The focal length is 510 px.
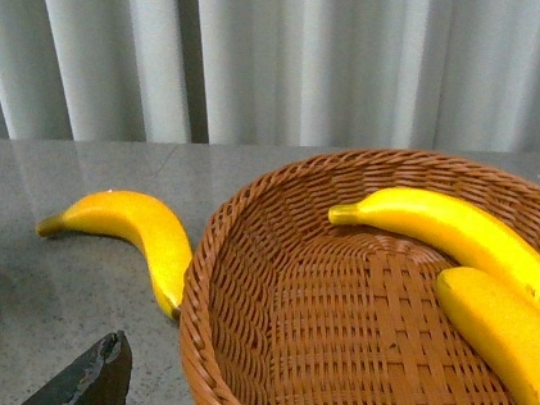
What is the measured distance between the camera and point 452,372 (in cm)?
28.0

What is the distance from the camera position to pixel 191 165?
0.573 m

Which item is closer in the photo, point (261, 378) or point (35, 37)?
point (261, 378)

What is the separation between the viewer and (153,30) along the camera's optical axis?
591 mm

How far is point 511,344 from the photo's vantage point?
256 millimetres

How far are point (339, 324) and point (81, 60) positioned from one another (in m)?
0.468

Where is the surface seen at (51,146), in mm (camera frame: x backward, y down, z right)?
(-626, -67, -264)

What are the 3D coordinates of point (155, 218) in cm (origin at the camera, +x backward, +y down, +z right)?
(-39.1, 1.3, -8.7)

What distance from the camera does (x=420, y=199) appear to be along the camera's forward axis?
0.386 m

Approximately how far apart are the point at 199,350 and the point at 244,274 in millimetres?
100

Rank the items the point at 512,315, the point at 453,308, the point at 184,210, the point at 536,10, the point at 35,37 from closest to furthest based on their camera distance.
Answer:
the point at 512,315 → the point at 453,308 → the point at 184,210 → the point at 536,10 → the point at 35,37

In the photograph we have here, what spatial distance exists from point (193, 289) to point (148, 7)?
0.417 m

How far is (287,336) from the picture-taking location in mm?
307

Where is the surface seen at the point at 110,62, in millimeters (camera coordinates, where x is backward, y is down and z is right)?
(-639, -172, -195)

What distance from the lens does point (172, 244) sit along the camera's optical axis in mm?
363

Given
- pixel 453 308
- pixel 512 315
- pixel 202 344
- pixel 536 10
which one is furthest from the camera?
pixel 536 10

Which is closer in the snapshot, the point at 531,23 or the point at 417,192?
the point at 417,192

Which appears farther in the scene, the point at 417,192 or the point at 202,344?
the point at 417,192

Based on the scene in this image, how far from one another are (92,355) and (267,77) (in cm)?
57.7

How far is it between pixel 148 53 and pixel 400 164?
0.347 metres

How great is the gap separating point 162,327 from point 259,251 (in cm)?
8.2

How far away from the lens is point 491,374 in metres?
0.278

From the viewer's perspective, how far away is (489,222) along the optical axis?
0.351 meters
